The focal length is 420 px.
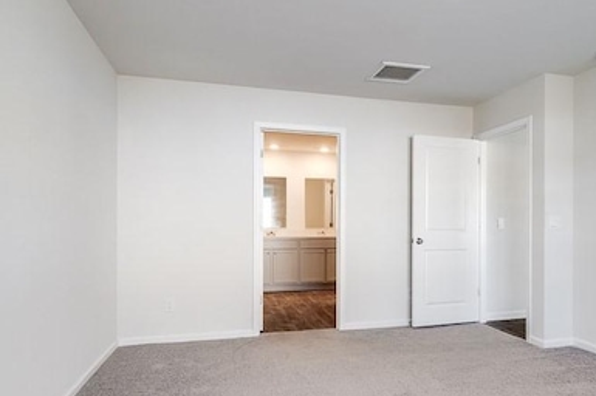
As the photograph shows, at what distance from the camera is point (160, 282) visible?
400 cm

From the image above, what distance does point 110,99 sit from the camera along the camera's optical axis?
3882mm

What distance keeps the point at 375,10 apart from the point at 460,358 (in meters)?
2.67

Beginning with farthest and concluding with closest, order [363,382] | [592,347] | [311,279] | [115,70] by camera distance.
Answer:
[311,279] → [115,70] → [592,347] → [363,382]

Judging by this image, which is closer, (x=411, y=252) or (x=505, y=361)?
(x=505, y=361)

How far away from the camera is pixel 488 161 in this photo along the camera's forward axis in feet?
15.1

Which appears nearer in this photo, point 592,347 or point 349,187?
point 592,347

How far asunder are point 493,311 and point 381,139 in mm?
2352

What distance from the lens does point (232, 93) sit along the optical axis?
4.29 metres

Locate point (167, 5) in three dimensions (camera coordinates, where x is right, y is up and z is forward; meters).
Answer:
(-0.78, 1.17, 2.84)

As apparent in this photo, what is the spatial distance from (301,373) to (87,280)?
1.66 metres

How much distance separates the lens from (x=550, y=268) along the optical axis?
3478 millimetres

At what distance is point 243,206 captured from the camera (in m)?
4.19

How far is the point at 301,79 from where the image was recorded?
159 inches

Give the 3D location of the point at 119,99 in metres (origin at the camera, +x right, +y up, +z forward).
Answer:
(-1.57, 0.86, 4.12)

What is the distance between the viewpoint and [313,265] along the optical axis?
7.32m

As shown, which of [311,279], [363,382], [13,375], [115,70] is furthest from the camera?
[311,279]

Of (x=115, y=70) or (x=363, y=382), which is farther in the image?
(x=115, y=70)

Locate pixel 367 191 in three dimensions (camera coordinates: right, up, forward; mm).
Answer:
(768, 57, 4446)

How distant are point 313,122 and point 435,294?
7.37ft

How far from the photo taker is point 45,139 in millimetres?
2484

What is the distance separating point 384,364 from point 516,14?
263 centimetres

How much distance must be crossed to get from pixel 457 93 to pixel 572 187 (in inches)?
57.6
